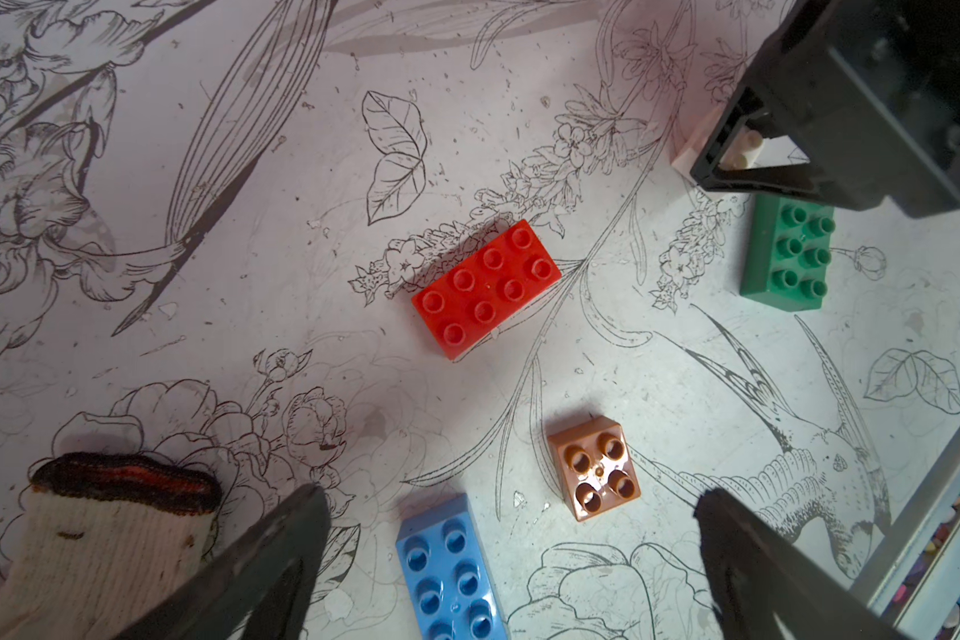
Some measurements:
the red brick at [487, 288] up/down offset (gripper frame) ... up: 11 millimetres
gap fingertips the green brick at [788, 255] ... 183 millimetres
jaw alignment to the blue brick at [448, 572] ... left: 27 millimetres and down: 79 millimetres
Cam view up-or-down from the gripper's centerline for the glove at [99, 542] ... down
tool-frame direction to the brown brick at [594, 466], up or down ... down
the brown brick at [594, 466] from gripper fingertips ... 85 millimetres
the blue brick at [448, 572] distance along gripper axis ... 29 millimetres
